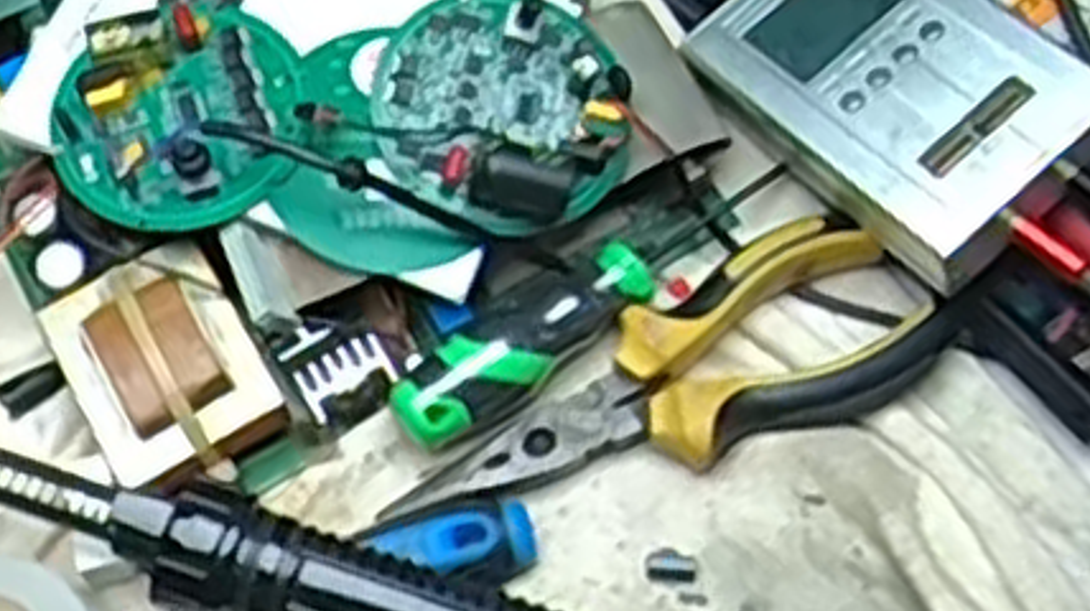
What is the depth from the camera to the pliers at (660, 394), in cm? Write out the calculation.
Opposite edges: (393, 506), (876, 262)
Actual size across the line of sight ~ 14.6 cm
Size in the image = sqrt((876 - 393)**2 + (506 - 262)**2) = 541 px
Focal length ~ 1640 px
Depth = focal length * actual size / size in the image = 1640 * 14.6 / 541 = 44.3 cm
